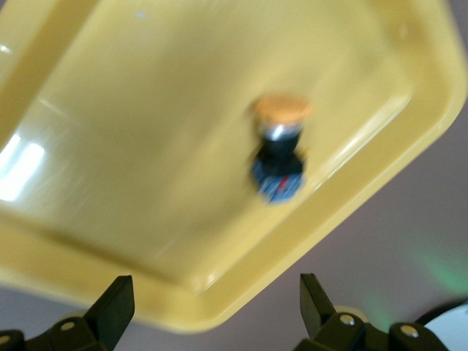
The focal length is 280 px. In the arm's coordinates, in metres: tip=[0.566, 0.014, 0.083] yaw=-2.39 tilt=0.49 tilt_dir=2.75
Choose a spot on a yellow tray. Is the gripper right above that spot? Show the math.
Yellow tray: pixel (110, 220)
Where the gripper would land: (199, 195)
Offset right in the picture ≈ -0.073 m
Offset up in the picture ≈ -0.011 m
Picture right, in the arm's axes = (cos(yaw), sin(yaw)) = (cos(-2.39), sin(-2.39)) = (-0.731, -0.683)
Picture up, in the arm's axes = (-sin(yaw), cos(yaw)) = (0.683, -0.731)
Move = offset right × picture right + offset up × picture up = -0.073 × (-0.731, -0.683) + (-0.011) × (0.683, -0.731) = (0.046, 0.058) m
New position = tip + move = (0.566, 0.014) + (0.046, 0.058) = (0.612, 0.072) m
Distance to move = √(0.046² + 0.058²) = 0.074 m
Lined up (within 0.02 m)? 0.074 ≥ 0.02, so no
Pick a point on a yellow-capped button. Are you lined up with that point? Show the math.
Yellow-capped button: pixel (280, 150)
Where the gripper would land: (199, 195)
Offset right in the picture ≈ 0.058 m
Offset up in the picture ≈ 0.049 m
Picture right, in the arm's axes = (cos(yaw), sin(yaw)) = (cos(-2.39), sin(-2.39)) = (-0.731, -0.683)
Picture up, in the arm's axes = (-sin(yaw), cos(yaw)) = (0.683, -0.731)
Move = offset right × picture right + offset up × picture up = 0.058 × (-0.731, -0.683) + 0.049 × (0.683, -0.731) = (-0.009, -0.075) m
New position = tip + move = (0.566, 0.014) + (-0.009, -0.075) = (0.557, -0.061) m
Distance to move = √((-0.009)² + (-0.075)²) = 0.076 m
Lined up (within 0.02 m)? 0.076 ≥ 0.02, so no
